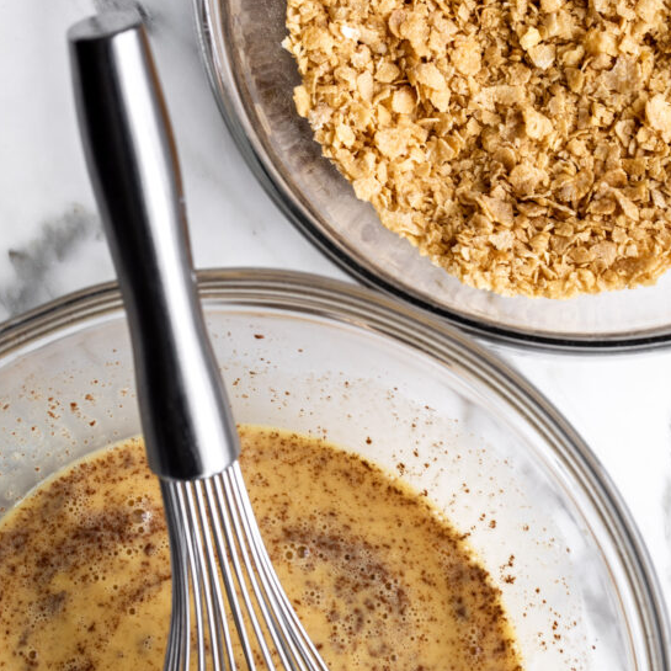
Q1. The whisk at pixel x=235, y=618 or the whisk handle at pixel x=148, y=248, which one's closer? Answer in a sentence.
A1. Of the whisk handle at pixel x=148, y=248 and the whisk at pixel x=235, y=618, the camera is closer to the whisk handle.

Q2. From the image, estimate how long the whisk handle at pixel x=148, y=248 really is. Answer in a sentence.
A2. In the real world, the longest dimension of the whisk handle at pixel x=148, y=248 is about 0.107 metres.

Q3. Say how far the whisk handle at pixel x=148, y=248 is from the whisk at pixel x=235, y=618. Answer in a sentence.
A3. The whisk handle at pixel x=148, y=248 and the whisk at pixel x=235, y=618 sit about 0.126 metres from each other.

